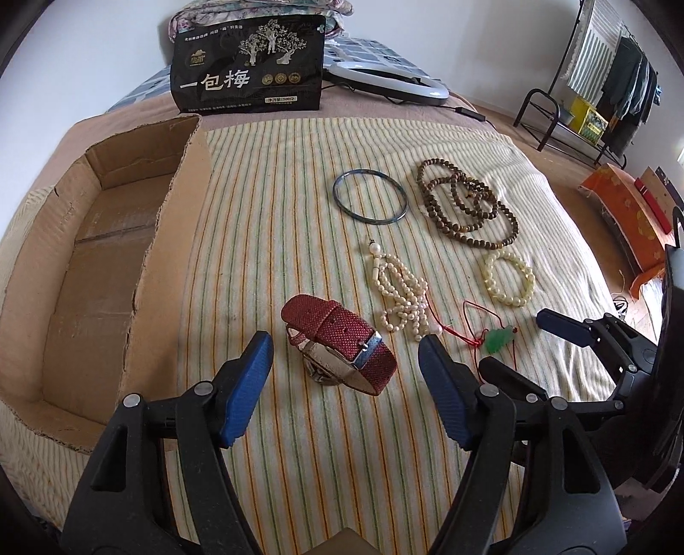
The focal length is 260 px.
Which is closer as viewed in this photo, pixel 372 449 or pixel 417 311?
pixel 372 449

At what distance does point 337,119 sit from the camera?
0.312 m

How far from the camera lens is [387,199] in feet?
0.766

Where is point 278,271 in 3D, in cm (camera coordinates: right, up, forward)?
(-4.5, -0.2, 18.0)

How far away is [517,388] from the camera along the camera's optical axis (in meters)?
0.118

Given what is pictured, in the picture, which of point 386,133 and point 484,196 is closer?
point 484,196

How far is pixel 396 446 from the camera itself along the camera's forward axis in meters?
0.125

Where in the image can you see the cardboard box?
[107, 265]

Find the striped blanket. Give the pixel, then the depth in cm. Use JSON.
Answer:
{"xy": [299, 448], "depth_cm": 12.1}

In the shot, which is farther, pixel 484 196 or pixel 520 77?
pixel 520 77

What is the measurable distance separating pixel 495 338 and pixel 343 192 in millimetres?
177

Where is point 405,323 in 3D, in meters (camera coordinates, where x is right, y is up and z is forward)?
(0.042, -0.036, 0.169)

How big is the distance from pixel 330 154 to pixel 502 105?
6.897ft

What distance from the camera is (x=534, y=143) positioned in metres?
1.310

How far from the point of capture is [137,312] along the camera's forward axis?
3.41 inches

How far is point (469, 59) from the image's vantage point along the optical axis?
1.197 metres

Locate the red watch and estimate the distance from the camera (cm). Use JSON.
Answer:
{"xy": [338, 346], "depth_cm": 8.7}

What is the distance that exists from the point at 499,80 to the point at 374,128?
1.907 m

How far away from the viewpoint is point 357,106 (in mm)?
363

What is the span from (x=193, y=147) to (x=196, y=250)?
80 mm
